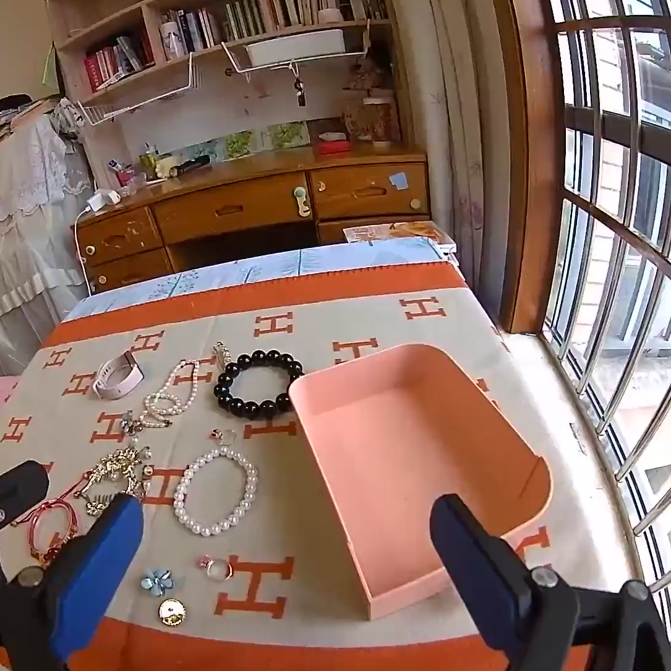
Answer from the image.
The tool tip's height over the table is 4.8 in.
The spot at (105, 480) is 0.0 in above the table.
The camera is 9.3 in above the table.
